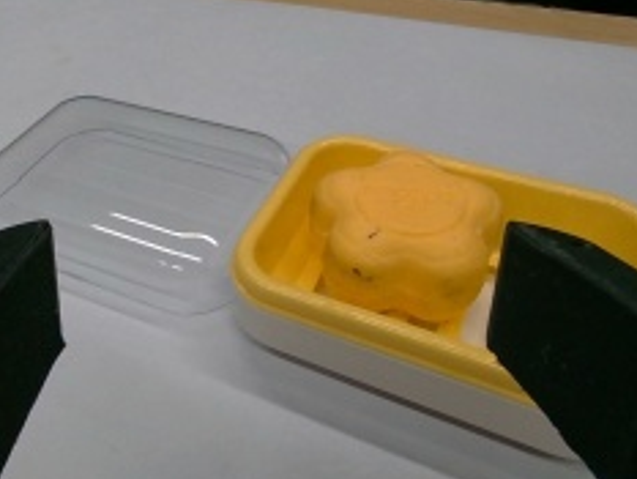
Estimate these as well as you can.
[request] From this vantage point, how far off is the yellow soap dish at (602, 206)? [cm]
[reply] 22.3 cm.
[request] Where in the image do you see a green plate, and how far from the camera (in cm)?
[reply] Not in the image.
[request] camera to the orange flower-shaped soap distance pls
[cm]
[reply] 19.2 cm.
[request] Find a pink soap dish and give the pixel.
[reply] No pink soap dish visible.
[request] Is the point at (209, 313) or is the point at (345, 455) the farther one from the camera?
[reply] The point at (209, 313).
